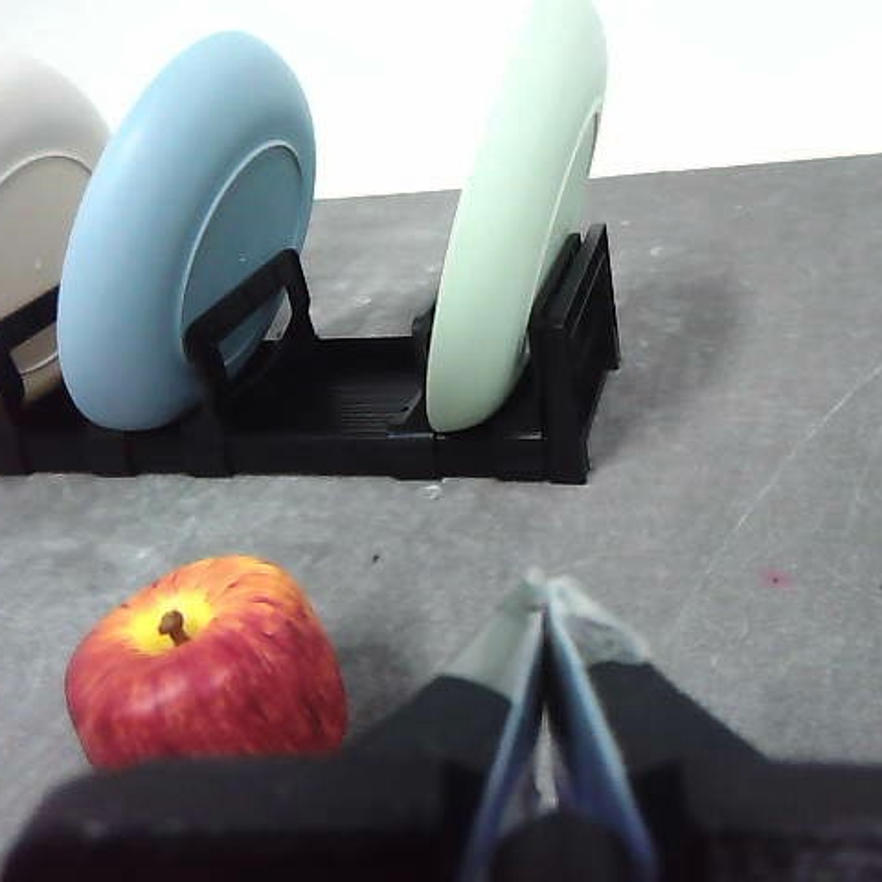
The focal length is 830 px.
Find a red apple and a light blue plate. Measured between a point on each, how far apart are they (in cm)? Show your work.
Red apple: at (206, 664), depth ~ 21.6 cm
Light blue plate: at (182, 230), depth ~ 33.7 cm
Gap across the image ~ 15.5 cm
Depth gap = 33.7 - 21.6 = 12.1 cm
Distance = sqrt(gap across the image**2 + depth gap**2) = sqrt(15.5**2 + 12.1**2) = 19.7 cm
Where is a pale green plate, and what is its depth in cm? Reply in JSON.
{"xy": [519, 203], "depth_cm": 28.5}
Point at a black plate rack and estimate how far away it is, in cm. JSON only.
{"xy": [315, 416], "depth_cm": 44.2}
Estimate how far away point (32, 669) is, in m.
0.313
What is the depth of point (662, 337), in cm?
47.4
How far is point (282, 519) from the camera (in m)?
0.375
